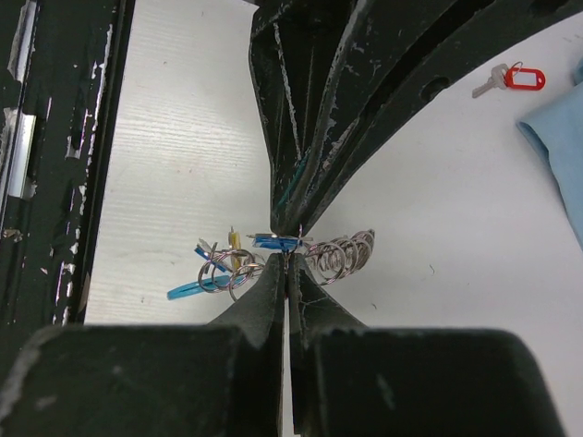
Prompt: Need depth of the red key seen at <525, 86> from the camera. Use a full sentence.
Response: The depth of the red key seen at <525, 86> is 37cm.

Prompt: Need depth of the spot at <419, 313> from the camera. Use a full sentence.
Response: The depth of the spot at <419, 313> is 34cm.

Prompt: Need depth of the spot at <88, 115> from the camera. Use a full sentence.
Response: The depth of the spot at <88, 115> is 31cm.

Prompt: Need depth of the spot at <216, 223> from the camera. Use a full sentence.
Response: The depth of the spot at <216, 223> is 32cm.

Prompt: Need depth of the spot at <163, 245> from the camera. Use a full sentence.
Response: The depth of the spot at <163, 245> is 31cm.

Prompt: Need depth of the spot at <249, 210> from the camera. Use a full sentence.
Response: The depth of the spot at <249, 210> is 32cm.

